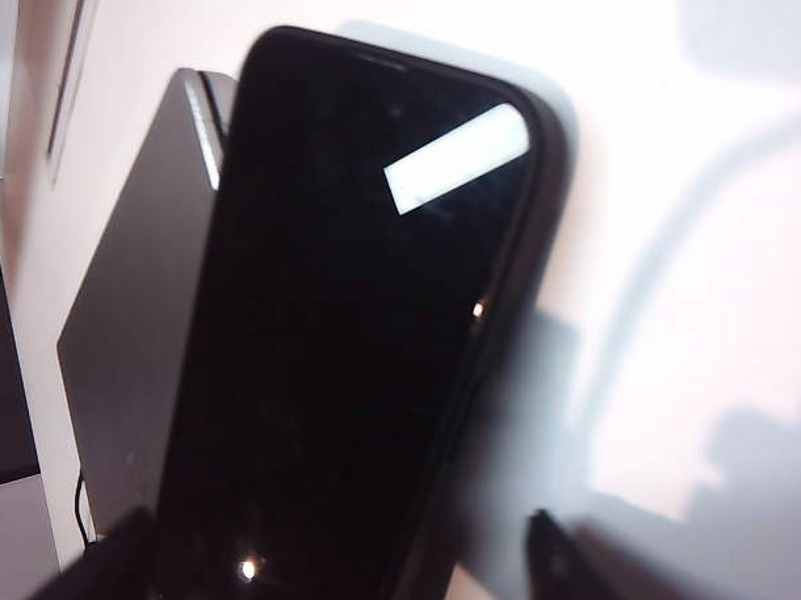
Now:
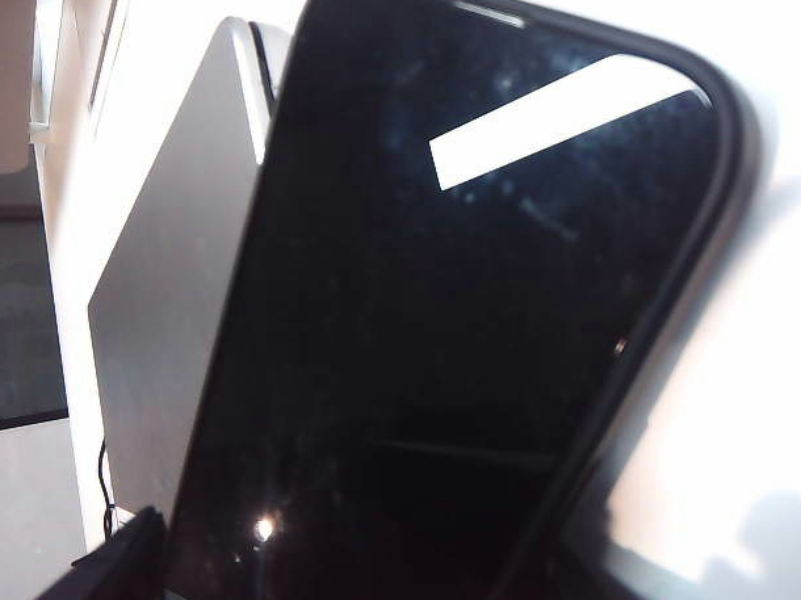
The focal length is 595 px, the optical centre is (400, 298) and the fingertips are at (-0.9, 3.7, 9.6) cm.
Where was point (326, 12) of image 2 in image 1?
[262, 62]
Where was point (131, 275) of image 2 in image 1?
[101, 305]
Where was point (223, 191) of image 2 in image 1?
[185, 216]
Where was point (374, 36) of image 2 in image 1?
[302, 78]
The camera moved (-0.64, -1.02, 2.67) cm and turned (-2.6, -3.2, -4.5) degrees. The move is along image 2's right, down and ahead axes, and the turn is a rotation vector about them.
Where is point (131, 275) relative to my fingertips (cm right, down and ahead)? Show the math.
Same point in image 1: (101, 305)
Lens distortion: small
Corrected for the turn = (101, 305) rotated by (2.6, 3.2, 4.5) degrees = (143, 257)
Disparity in y = 257 - 275 = -18 px
Pixels from centre = 257 - 298 = -41 px
Depth = (focal length × move down - pixels from centre × move ahead) / disparity = (595 × (-1.02) - (-41) × 2.67) / (-18) = (-606.9 - (-109.47)) / (-18) = -497.43 / (-18) = 27.6 cm
Right of the camera = (x - centre x) × depth / focal length = (131 - 400) × 27.6 / 595 = -12.5 cm
Down from the camera = (y - centre y) × depth / focal length = (275 - 298) × 27.6 / 595 = -1.1 cm
Offset = (right, down, depth) - fingertips = (-12.5, -1.1, 27.6) - (-0.9, 3.7, 9.6) = (-11.6, -4.8, 18.0) cm
If I closed now, would that point be between the fingertips? no
